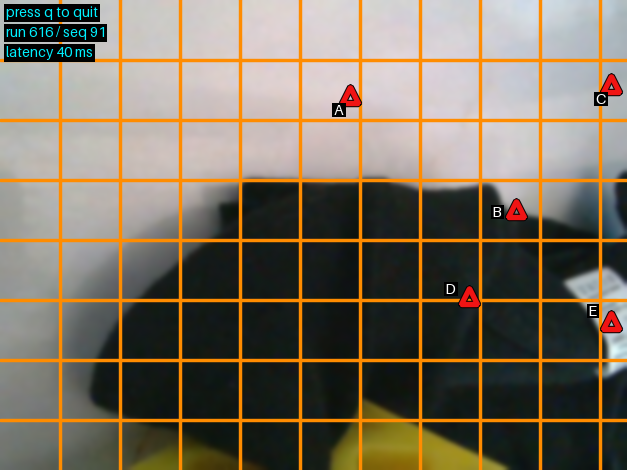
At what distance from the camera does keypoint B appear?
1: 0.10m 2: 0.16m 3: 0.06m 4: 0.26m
2

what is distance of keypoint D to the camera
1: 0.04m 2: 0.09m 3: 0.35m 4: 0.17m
2

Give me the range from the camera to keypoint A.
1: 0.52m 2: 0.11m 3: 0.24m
2

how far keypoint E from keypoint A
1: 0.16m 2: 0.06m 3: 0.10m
3

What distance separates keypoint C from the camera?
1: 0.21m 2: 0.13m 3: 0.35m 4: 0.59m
1

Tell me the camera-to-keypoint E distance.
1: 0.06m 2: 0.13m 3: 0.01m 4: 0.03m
2

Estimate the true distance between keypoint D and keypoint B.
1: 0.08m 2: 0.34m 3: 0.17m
1

